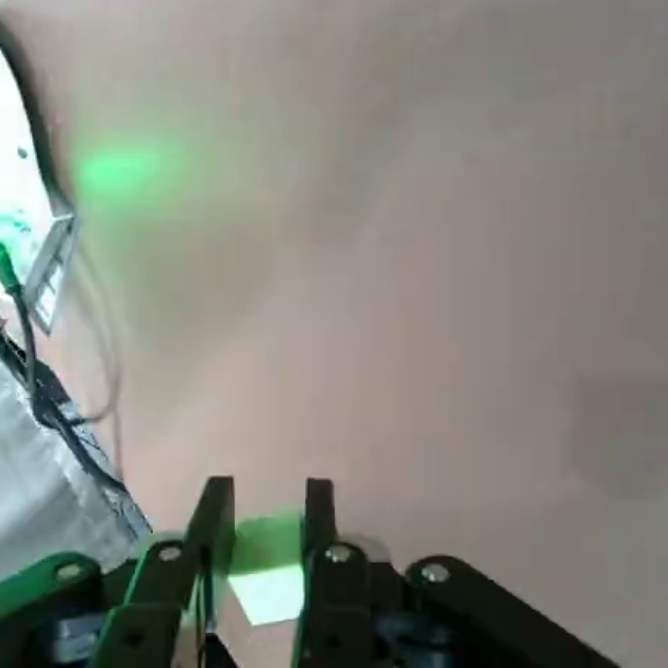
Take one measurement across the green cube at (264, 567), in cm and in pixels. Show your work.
Actual span: about 2.8 cm
Endpoints: (264, 516), (266, 623)
Span in the image = sqrt((266 - 264)^2 + (623 - 516)^2) = 107 px
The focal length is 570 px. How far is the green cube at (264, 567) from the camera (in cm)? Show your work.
Distance from the camera = focal length * actual span / span in the image = 570 * 2.8 / 107 = 14.9 cm
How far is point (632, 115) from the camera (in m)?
0.146
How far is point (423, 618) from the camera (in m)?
0.098
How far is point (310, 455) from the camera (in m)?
0.297
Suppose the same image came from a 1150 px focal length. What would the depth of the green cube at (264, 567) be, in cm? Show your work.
Distance from the camera = focal length * actual span / span in the image = 1150 * 2.8 / 107 = 30.1 cm
